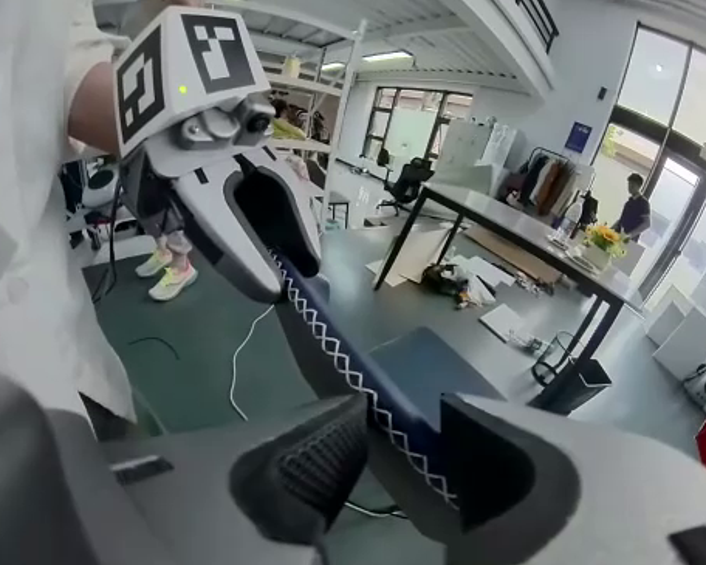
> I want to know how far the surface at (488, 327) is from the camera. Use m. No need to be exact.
~1.4m
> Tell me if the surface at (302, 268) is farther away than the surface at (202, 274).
no
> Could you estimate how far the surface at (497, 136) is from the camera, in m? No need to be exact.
~3.0m
